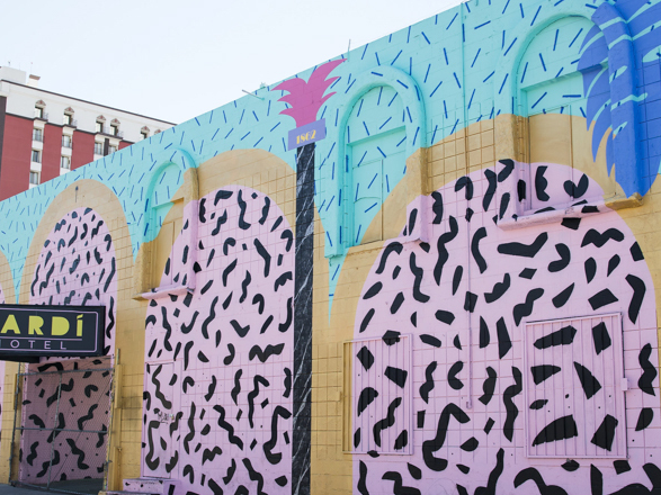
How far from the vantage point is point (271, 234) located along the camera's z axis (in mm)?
14556

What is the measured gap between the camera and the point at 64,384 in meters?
20.9

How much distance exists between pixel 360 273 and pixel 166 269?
547 cm

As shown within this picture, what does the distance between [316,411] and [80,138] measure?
36.9 meters

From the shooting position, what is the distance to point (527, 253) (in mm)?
10814

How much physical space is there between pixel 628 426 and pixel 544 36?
5.09 metres

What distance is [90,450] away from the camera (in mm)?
21297

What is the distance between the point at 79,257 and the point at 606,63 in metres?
13.1

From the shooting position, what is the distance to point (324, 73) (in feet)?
46.7

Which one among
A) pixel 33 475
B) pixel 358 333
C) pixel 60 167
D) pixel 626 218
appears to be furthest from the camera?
pixel 60 167

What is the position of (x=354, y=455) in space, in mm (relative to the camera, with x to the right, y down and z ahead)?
(346, 3046, 12419)

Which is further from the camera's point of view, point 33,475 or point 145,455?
point 33,475

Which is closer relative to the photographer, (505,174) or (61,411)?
(505,174)

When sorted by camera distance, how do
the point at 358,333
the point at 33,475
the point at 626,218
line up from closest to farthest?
the point at 626,218 < the point at 358,333 < the point at 33,475

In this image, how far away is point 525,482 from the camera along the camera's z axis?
33.8 feet

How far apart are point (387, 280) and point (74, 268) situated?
984 cm

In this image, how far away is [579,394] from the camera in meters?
10.0

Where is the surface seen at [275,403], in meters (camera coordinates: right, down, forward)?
(-0.90, 2.54, 13.85)

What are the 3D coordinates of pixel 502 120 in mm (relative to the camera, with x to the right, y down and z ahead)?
(2265, -1661, 11349)

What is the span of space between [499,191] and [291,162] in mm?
4402

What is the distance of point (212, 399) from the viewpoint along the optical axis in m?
15.1

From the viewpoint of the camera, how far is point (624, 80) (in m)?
10.1
